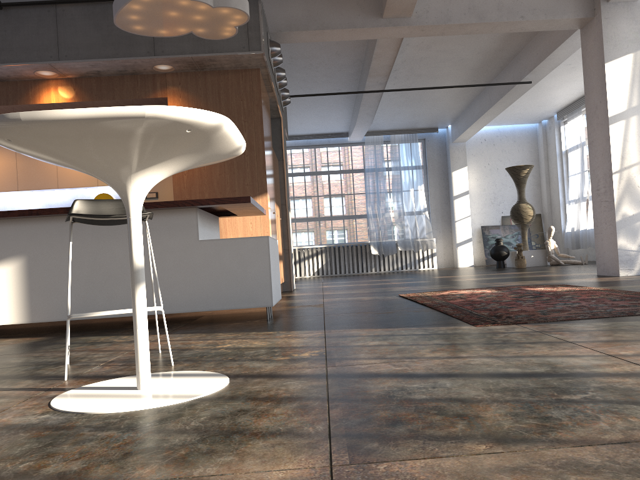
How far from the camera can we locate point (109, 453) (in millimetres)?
1362

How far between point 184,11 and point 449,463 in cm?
467

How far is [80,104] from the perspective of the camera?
643 cm

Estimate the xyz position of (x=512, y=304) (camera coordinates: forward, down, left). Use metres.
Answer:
(4.23, 0.40, -1.29)

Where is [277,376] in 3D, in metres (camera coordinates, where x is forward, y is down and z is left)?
(2.16, 0.48, 0.26)

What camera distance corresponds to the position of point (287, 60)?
9688 mm

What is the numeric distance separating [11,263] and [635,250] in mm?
6788

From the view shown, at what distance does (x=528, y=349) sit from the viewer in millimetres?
2381

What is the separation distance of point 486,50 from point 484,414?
374 inches

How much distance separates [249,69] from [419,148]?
10.0 meters

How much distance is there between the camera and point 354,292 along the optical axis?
725 cm

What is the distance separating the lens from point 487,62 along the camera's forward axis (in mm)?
10414

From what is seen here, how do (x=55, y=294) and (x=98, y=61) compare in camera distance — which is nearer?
(x=55, y=294)

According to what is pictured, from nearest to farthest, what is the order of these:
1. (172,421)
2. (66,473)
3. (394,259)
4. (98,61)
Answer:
(66,473), (172,421), (98,61), (394,259)

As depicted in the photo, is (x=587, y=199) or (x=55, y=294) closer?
(x=55, y=294)

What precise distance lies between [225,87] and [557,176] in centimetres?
1127

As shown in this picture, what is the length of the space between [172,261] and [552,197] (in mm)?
13454

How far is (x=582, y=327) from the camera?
9.60 feet

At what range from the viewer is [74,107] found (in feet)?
21.5

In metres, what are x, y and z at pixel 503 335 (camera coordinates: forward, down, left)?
(2.82, 0.42, -0.82)

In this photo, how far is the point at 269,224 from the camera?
642 centimetres

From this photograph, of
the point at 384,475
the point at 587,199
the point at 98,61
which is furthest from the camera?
the point at 587,199
